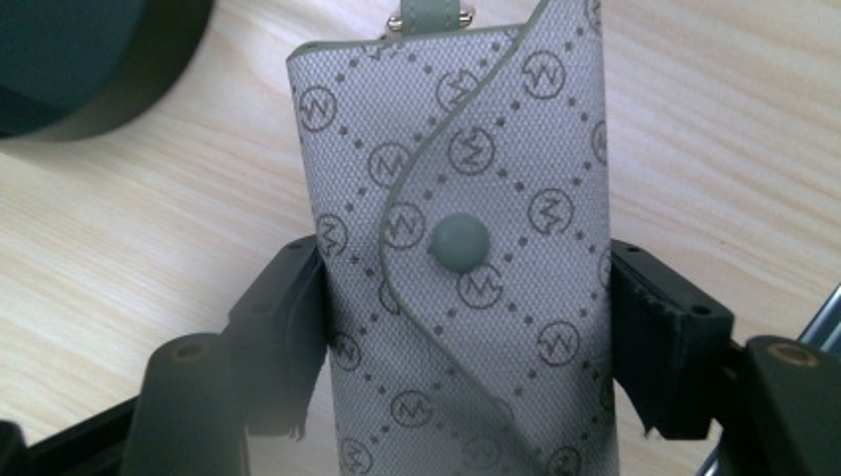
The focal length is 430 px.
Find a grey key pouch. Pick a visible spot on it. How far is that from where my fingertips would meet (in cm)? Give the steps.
Where the fingertips would meet: at (453, 262), depth ≈ 11.2 cm
Grey key pouch: at (467, 246), depth ≈ 7.2 cm
Ahead = object depth - fingertip depth = 7.2 - 11.2 = -4.0 cm
Right of the fingertips ≈ -0.1 cm
Down from the fingertips ≈ -0.5 cm
Total distance = √(ahead² + right² + down²) = √((-4.0)² + (-0.1)² + (-0.5)²) = 4.0 cm
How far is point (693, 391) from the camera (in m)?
0.07
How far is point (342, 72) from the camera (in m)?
0.07
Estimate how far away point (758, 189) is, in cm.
15.5
